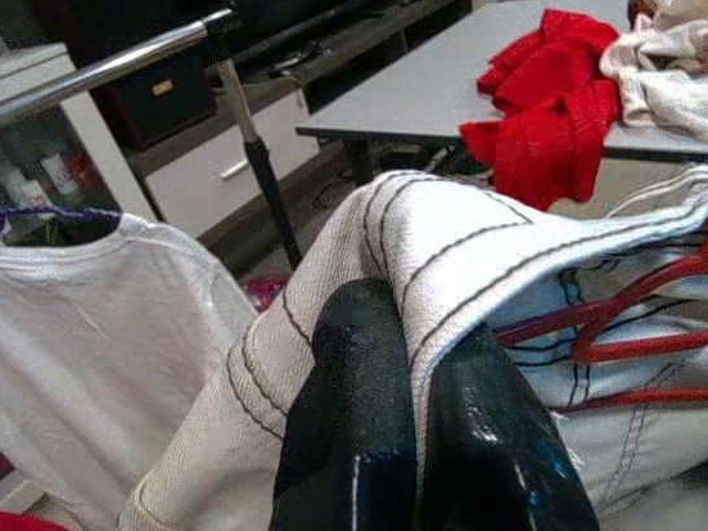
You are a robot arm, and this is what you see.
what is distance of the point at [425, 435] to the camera 6.3 centimeters from the camera.
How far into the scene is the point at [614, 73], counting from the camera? 61.1 centimeters or so.
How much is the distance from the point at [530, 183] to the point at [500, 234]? Close to 56.1 centimeters.
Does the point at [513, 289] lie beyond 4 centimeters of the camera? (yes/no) yes
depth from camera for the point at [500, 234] Somewhere near 7.6 centimeters.
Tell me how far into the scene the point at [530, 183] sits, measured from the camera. Roughly 59.9 centimeters.
